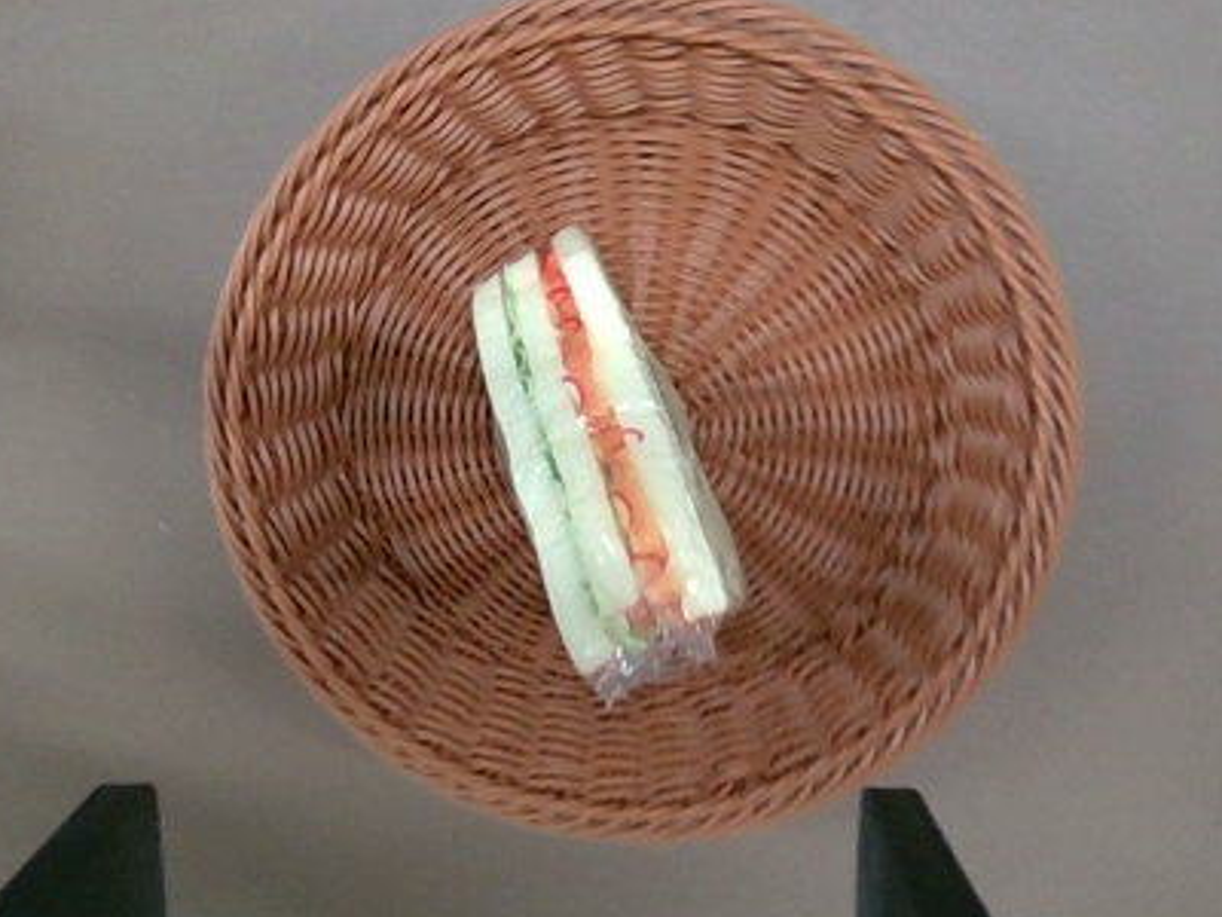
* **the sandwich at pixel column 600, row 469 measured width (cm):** 5.5
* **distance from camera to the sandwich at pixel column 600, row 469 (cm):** 35.5
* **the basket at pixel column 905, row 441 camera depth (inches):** 17.2
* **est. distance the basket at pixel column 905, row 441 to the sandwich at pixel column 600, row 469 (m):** 0.139
